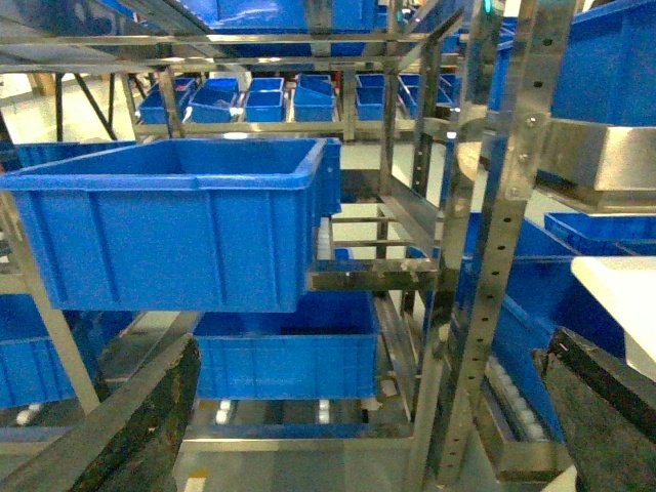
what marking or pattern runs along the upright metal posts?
the posts have holes spaced out along their length.
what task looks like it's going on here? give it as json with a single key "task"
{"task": "handling or storing bins on a metal rack"}
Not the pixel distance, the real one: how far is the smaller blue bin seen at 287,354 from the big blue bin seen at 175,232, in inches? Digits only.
19.4
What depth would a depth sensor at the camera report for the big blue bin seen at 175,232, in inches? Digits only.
18.2
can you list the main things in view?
blue bins, metal rack, white table, dark gripper fingers
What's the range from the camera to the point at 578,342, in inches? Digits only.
3.5
